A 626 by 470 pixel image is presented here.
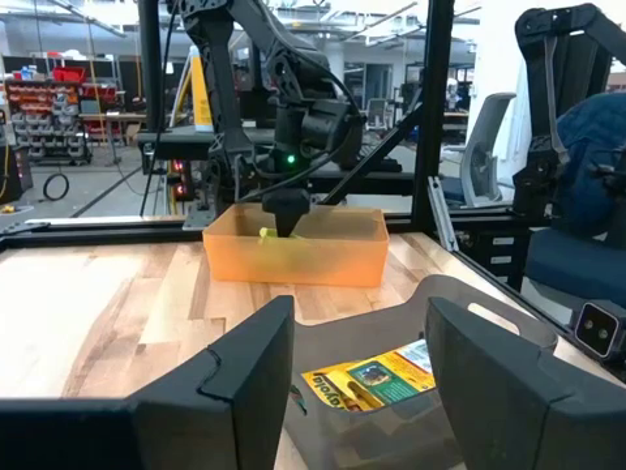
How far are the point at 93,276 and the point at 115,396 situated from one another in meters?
0.286

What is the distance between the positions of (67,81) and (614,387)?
491.4 cm

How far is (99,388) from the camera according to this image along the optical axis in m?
0.373

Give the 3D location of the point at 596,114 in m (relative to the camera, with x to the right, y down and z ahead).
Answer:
(0.997, -0.424, 1.452)

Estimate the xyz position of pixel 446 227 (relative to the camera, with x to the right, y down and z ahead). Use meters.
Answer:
(0.234, -0.012, 0.735)

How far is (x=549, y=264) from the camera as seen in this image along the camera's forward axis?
1357mm

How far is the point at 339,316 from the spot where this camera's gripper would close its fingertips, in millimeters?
404

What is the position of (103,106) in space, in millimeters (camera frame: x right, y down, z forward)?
(-2069, -1270, 4201)

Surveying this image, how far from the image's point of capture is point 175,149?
99.0cm

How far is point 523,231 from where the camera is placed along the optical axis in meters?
0.837

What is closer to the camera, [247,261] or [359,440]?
[359,440]

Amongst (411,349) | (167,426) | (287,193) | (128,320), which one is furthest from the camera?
(287,193)

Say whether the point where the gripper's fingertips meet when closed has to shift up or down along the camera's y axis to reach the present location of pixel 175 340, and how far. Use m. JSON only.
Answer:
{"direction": "down", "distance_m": 0.091}

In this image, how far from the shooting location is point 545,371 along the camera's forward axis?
2.57 inches

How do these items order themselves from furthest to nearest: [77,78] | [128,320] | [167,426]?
[77,78] → [128,320] → [167,426]

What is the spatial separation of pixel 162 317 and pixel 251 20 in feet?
1.322

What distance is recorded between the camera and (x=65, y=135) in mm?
4234

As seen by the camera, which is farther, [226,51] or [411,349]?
[226,51]

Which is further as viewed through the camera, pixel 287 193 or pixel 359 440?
pixel 287 193

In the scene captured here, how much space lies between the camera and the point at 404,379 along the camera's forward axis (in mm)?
326

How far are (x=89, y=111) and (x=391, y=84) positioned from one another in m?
2.963

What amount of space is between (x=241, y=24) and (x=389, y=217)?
42.8cm

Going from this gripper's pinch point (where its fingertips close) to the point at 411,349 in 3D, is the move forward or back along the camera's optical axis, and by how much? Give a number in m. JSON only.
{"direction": "forward", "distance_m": 0.256}

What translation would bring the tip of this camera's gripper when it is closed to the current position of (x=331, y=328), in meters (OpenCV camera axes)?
(0.006, 0.071, 0.304)

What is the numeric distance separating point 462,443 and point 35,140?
16.578ft

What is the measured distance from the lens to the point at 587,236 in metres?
1.531

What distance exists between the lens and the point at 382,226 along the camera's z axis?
2.076 ft
